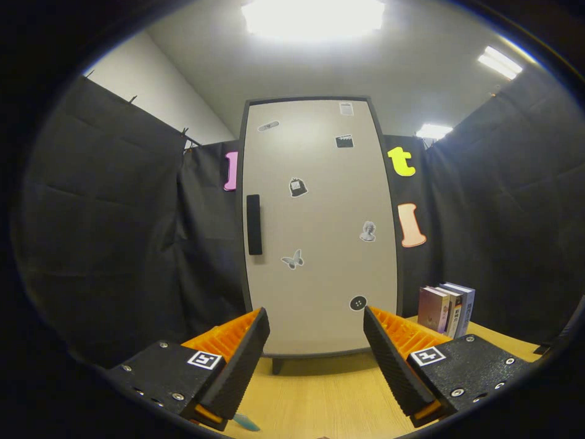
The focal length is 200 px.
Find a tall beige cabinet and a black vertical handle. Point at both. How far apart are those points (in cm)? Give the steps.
Tall beige cabinet: pixel (319, 229), depth ≈ 43.4 cm
Black vertical handle: pixel (254, 224), depth ≈ 40.6 cm
Offset in the image plane ≈ 13.5 cm
Depth offset = 43.4 − 40.6 = 2.8 cm
Total distance = √(offset in the image plane² + depth offset²) = √(13.5² + 2.8²) = 13.8 cm
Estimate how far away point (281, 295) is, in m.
0.412
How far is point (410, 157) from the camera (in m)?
1.229
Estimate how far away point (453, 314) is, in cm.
44.9
